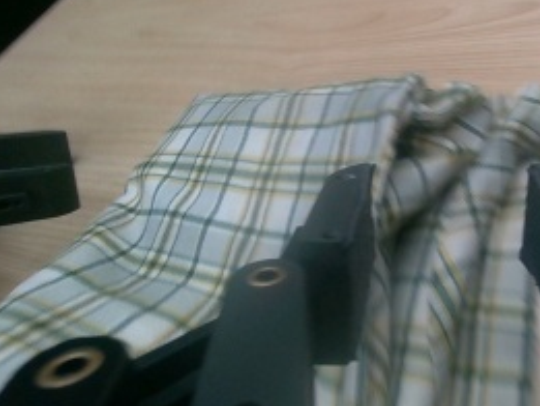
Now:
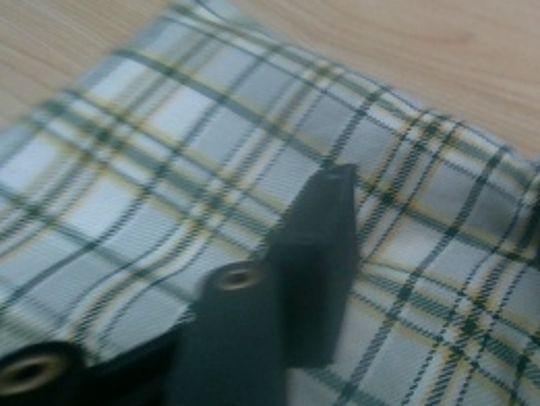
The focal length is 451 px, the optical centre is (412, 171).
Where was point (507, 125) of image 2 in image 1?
[418, 50]
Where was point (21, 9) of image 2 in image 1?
[98, 111]
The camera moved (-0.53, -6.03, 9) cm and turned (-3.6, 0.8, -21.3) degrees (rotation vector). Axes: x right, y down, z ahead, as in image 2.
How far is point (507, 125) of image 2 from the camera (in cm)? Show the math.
Match in image 1: (418, 50)
Lens distortion: small
Corrected for the turn = (418, 50) rotated by (3.6, -0.8, 21.3) degrees = (461, 29)
Parallax in y = 29 - 125 = -96 px
Pixels from centre = 29 - 171 = -142 px
Depth = (focal length · move down - pixels from centre · move ahead) / parallax = (451 · (-6.03) - (-142) · 9) / (-96) = (-2719.53 - (-1278)) / (-96) = -1441.53 / (-96) = 15.0 cm
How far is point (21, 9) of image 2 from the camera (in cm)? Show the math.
Match in image 1: (98, 111)
Lens distortion: small
Corrected for the turn = (98, 111) rotated by (3.6, -0.8, 21.3) degrees = (133, -33)
Parallax in x = 133 - 21 = 112 px
Pixels from centre = 133 - 412 = -279 px
Depth = (focal length · move right - pixels from centre · move ahead) / parallax = (451 · (-0.53) - (-279) · 9) / 112 = (-239.03 - (-2511)) / 112 = 2271.97 / 112 = 20.3 cm
